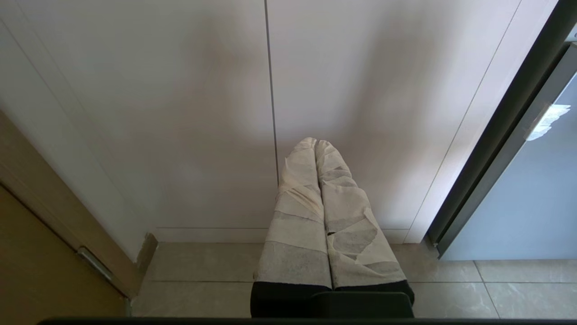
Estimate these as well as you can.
the spot at [79, 132] camera depth:
0.71 m.
3D dist the spot at [46, 64] to the spot at [79, 132]:
0.17 m.
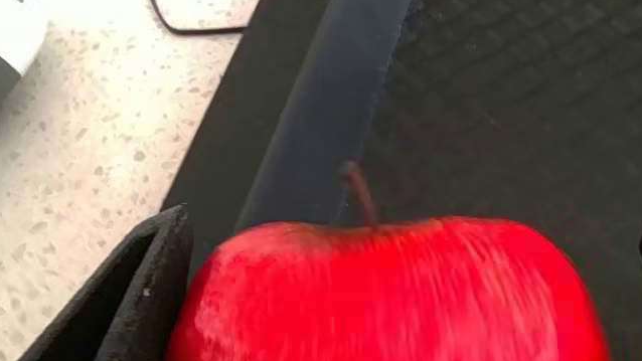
the spot at [55, 119] camera depth:
0.28 m.
3D dist the spot at [246, 6] to the spot at [88, 170]:
0.10 m.
